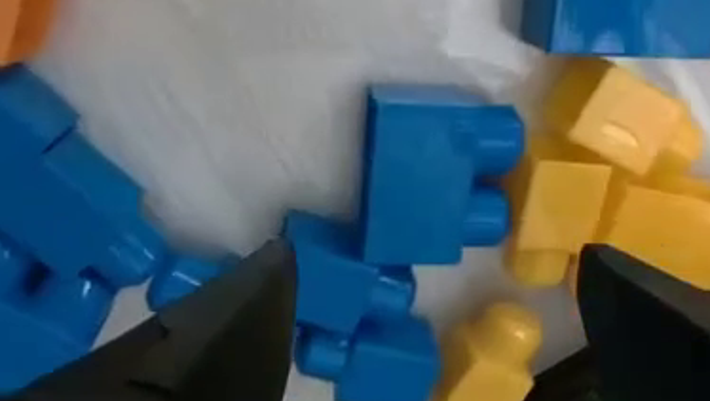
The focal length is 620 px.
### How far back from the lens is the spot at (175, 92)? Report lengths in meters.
0.242

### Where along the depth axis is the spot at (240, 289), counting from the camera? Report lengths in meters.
0.083

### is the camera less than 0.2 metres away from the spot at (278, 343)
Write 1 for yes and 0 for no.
1

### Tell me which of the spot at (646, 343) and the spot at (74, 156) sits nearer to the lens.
spot at (646, 343)

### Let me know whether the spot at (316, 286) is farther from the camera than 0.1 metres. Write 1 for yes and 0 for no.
1

